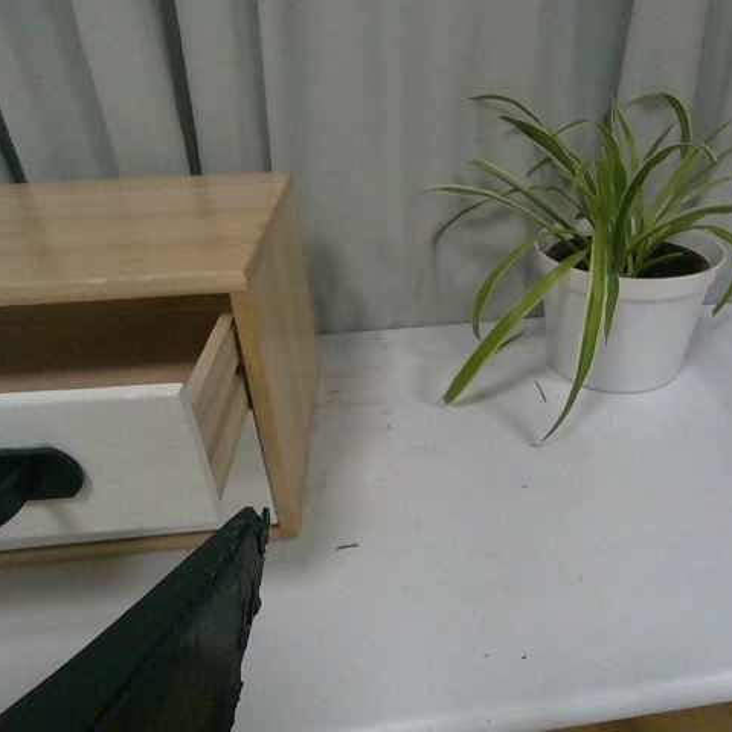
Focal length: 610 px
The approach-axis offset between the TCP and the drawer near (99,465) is 14.0 centimetres.
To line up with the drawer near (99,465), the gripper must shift left.
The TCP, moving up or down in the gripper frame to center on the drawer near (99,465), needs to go 10.4 centimetres down.
